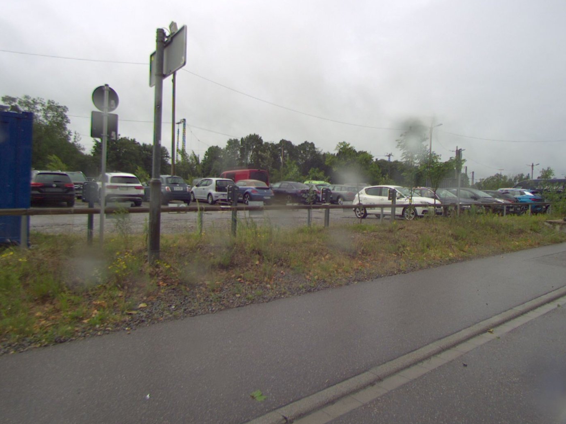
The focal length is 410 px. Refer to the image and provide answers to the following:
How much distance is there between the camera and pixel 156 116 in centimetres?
583

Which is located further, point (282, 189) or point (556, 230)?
point (282, 189)

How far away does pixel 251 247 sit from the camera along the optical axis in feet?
22.7

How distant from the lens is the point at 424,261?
25.8 ft

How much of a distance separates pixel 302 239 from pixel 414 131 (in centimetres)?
623

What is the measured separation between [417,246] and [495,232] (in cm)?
442

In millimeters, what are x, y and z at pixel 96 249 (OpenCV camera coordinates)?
(-2768, 538, 6111)

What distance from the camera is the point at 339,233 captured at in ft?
27.3

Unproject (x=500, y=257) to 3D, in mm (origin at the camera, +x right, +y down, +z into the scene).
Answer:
(4751, 958, 8745)

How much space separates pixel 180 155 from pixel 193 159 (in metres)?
0.90

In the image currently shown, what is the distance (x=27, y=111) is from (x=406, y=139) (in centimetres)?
989

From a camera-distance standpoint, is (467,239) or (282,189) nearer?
(467,239)

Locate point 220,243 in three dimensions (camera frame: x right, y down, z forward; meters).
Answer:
(-1.03, 0.48, 6.67)

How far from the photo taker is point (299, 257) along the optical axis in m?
7.11

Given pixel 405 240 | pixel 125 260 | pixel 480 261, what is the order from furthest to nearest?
pixel 405 240 > pixel 480 261 > pixel 125 260

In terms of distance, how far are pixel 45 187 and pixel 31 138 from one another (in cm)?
1091

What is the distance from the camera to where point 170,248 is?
6.18 meters

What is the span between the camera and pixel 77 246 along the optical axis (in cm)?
682

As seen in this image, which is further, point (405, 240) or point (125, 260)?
point (405, 240)

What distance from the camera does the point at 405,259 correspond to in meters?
7.76

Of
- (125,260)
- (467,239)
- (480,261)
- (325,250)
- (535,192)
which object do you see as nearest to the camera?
(125,260)

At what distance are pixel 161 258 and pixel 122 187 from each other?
14.0m

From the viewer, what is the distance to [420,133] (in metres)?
12.0
